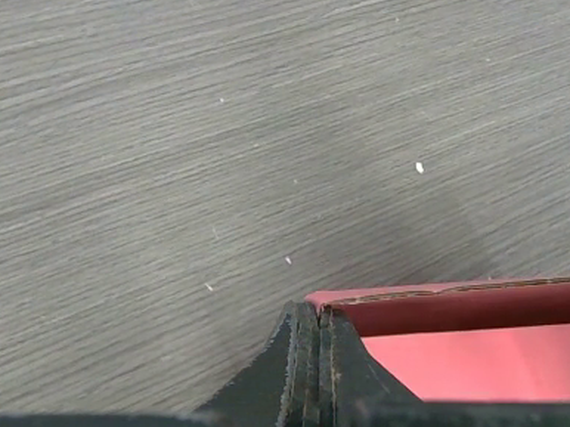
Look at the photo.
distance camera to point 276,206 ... 25.1 centimeters
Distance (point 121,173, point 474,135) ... 16.9 centimeters
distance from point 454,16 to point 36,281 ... 24.3 centimeters
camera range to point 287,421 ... 7.6 centimeters
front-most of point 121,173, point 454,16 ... Point 121,173
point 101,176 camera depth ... 24.0 centimeters
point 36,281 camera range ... 22.0 centimeters
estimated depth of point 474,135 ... 28.7 centimeters
